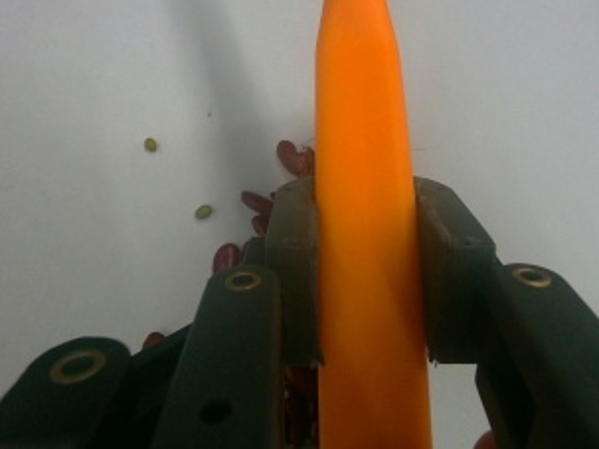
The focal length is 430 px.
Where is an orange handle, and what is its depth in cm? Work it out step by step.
Location: (372, 372)
Edges: (321, 221), (414, 218)
Apparent span = sqrt((414 - 321)**2 + (221 - 218)**2) = 93 px
Actual span ~ 1.9 cm
Depth = focal length * actual span / apparent span = 430 * 1.9 / 93 = 8.8 cm
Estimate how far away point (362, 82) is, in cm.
9.2
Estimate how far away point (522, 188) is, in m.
0.197
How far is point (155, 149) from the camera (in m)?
0.153
